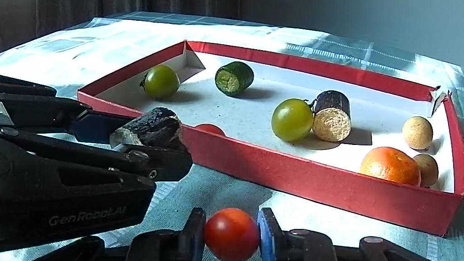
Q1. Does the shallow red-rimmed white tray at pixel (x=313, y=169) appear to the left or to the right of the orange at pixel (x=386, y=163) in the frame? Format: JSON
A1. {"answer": "left"}

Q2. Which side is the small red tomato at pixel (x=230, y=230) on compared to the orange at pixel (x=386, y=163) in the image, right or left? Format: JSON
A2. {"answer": "left"}

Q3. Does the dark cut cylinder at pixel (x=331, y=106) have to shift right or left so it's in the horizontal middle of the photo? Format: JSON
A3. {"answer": "left"}

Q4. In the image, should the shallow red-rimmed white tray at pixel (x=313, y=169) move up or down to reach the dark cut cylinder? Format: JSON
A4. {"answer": "up"}

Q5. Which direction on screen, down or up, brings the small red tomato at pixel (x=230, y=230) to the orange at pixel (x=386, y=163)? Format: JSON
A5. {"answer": "up"}

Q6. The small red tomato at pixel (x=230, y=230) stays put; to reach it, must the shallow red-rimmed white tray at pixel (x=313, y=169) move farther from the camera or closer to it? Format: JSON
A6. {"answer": "closer"}

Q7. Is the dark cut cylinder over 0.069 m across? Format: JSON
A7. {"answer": false}

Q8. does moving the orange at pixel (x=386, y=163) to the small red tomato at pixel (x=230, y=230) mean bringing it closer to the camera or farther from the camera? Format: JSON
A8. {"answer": "closer"}

